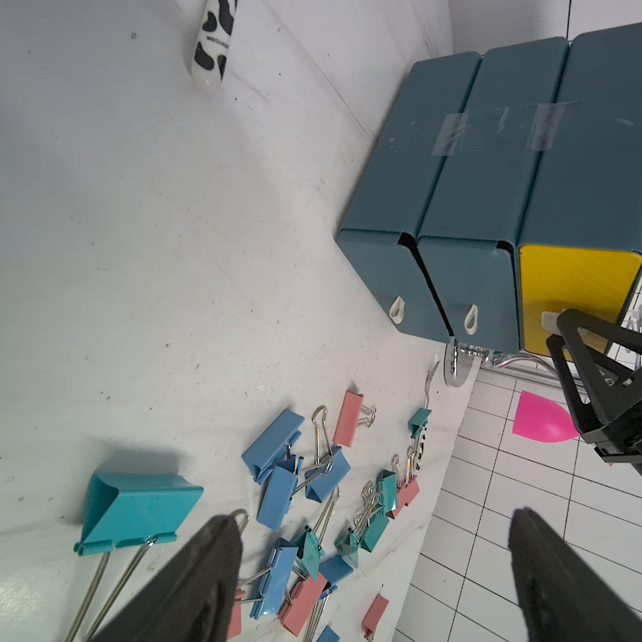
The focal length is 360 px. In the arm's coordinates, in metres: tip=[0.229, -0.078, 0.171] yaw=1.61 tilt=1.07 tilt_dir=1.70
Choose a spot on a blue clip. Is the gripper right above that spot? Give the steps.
Blue clip: pixel (280, 435)
Spot straight below the gripper: (65, 376)
Error right in the image ≈ 0.110 m
Error up in the image ≈ -0.102 m
Image right, in the arm's axes = (cos(yaw), sin(yaw)) = (cos(1.61), sin(1.61)) = (-0.039, 0.999)
Image up, in the arm's axes = (-sin(yaw), cos(yaw)) = (-0.999, -0.039)
Move = error right × image right + error up × image up = 0.110 × (-0.039, 0.999) + (-0.102) × (-0.999, -0.039) = (0.098, 0.114) m
Goal = tip + move = (0.229, -0.078) + (0.098, 0.114) = (0.327, 0.036) m
Distance to move = √(0.098² + 0.114²) = 0.150 m
Lined up (within 0.02 m)? 0.150 ≥ 0.02, so no
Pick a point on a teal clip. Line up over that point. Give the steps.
Teal clip: pixel (138, 506)
Spot straight below the gripper: (65, 376)
Error right in the image ≈ 0.003 m
Error up in the image ≈ -0.067 m
Image right, in the arm's axes = (cos(yaw), sin(yaw)) = (cos(1.61), sin(1.61)) = (-0.039, 0.999)
Image up, in the arm's axes = (-sin(yaw), cos(yaw)) = (-0.999, -0.039)
Move = error right × image right + error up × image up = 0.003 × (-0.039, 0.999) + (-0.067) × (-0.999, -0.039) = (0.067, 0.006) m
Goal = tip + move = (0.229, -0.078) + (0.067, 0.006) = (0.296, -0.072) m
Distance to move = √(0.067² + 0.006²) = 0.067 m
Already lined up (within 0.02 m)? 0.067 ≥ 0.02, so no
